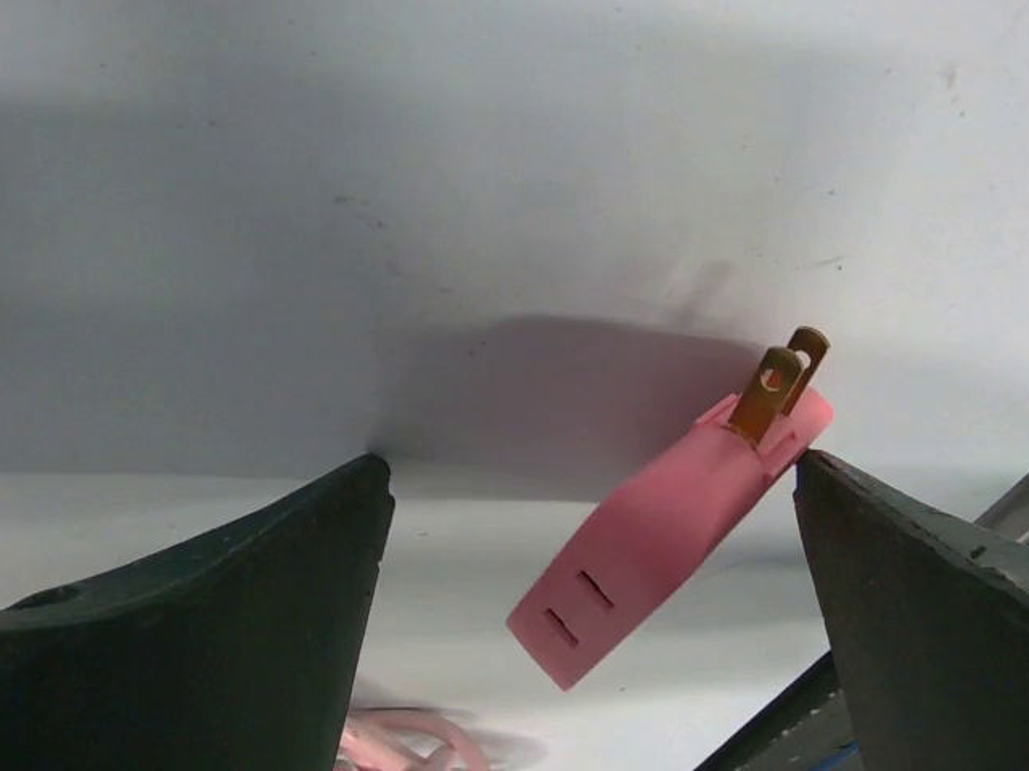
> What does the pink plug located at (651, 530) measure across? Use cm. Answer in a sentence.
The pink plug located at (651, 530) has a width of 1.8 centimetres.
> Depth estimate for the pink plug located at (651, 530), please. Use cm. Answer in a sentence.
The camera sees the pink plug located at (651, 530) at a depth of 11.8 centimetres.
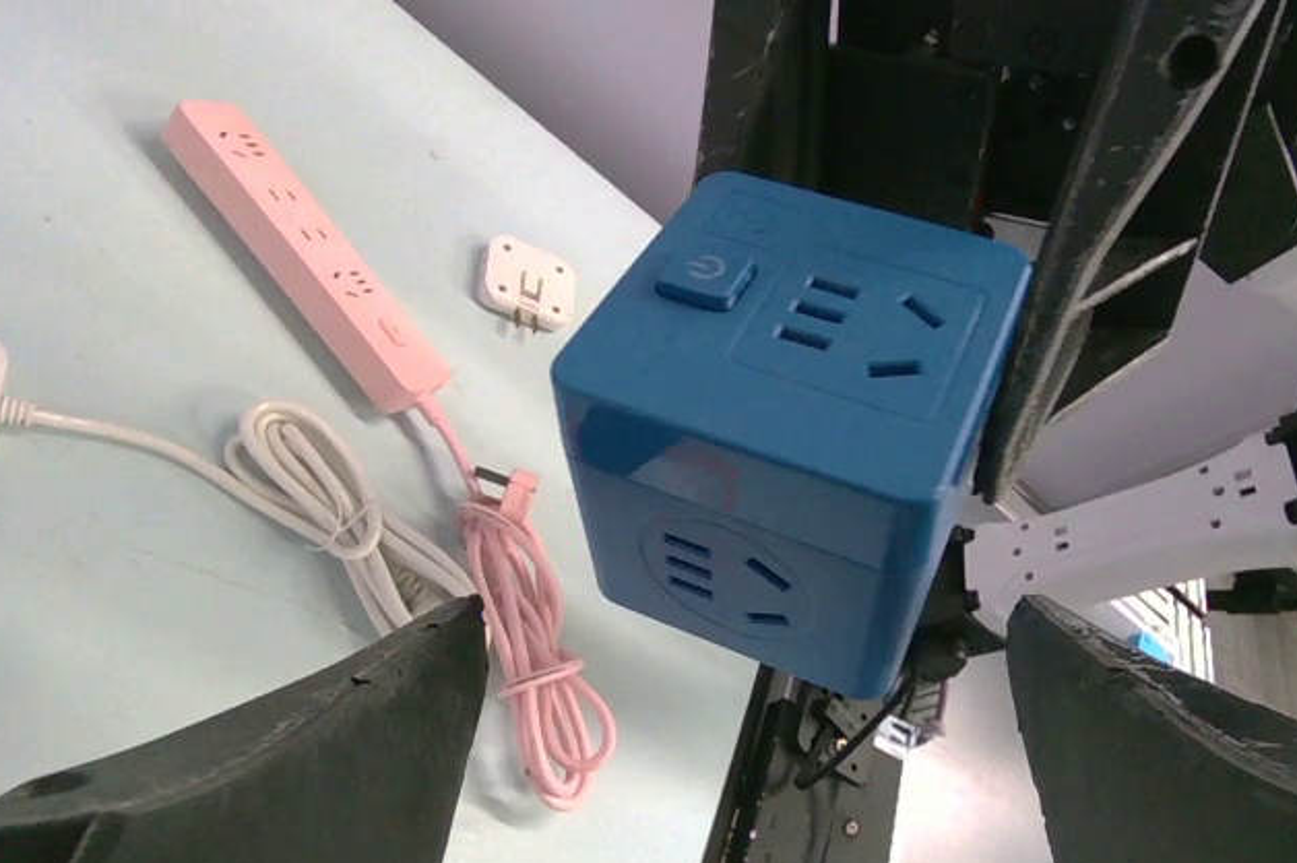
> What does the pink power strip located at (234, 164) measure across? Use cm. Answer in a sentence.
The pink power strip located at (234, 164) has a width of 4.7 centimetres.
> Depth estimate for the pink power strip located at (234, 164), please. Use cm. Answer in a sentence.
The camera sees the pink power strip located at (234, 164) at a depth of 49.0 centimetres.
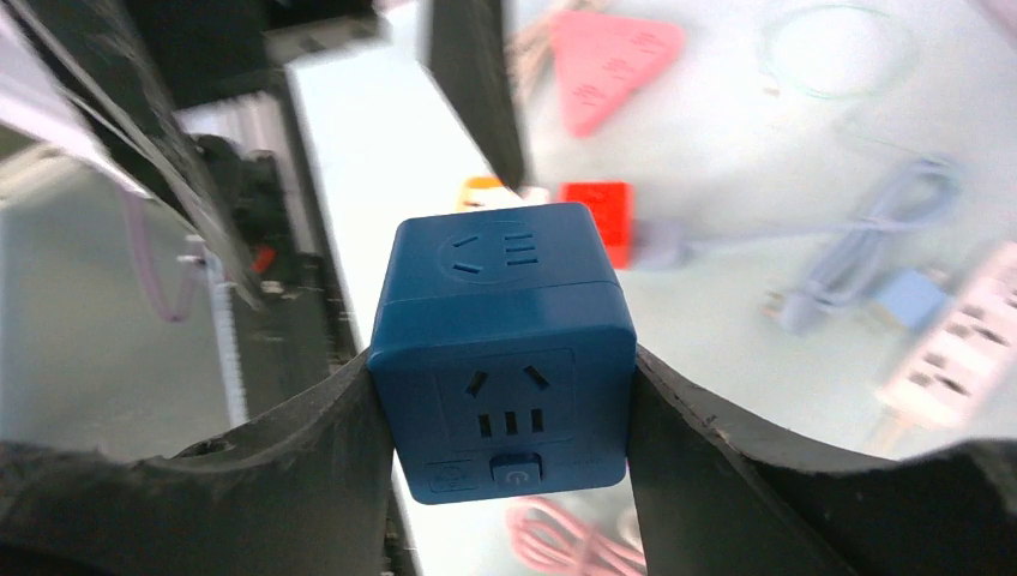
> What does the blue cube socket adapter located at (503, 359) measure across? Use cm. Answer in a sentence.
The blue cube socket adapter located at (503, 359) has a width of 5.8 centimetres.
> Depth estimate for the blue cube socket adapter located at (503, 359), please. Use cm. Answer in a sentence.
The camera sees the blue cube socket adapter located at (503, 359) at a depth of 11.1 centimetres.
